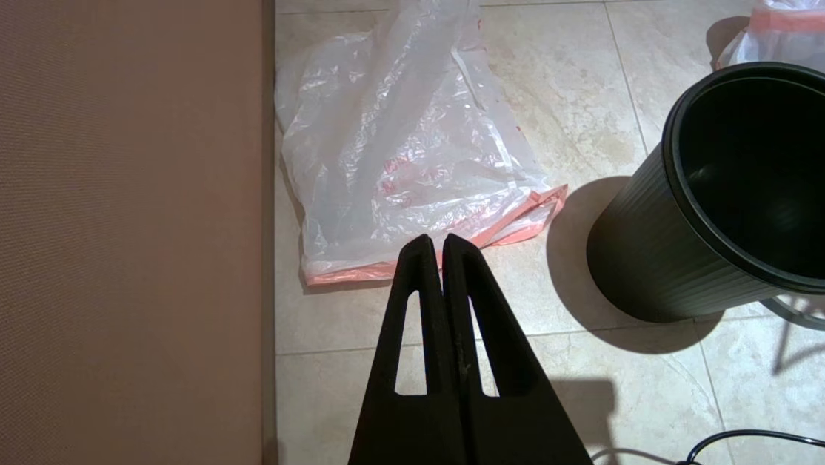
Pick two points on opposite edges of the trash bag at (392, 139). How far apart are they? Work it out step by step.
True span ≈ 37.2 cm
Opposite edges: (286, 170), (508, 106)
Span in pixels = √((508 − 286)² + (170 − 106)²) = 231 px
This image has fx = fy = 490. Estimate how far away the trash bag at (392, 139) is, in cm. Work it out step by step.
Depth = focal length × true span ÷ span in pixels = 490 × 37.2 ÷ 231 = 78.9 cm
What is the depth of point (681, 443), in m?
0.65
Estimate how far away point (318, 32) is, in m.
0.82
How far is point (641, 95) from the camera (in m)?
0.82
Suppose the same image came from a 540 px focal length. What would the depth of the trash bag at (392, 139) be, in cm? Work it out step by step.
Depth = focal length × true span ÷ span in pixels = 540 × 37.2 ÷ 231 = 87.0 cm
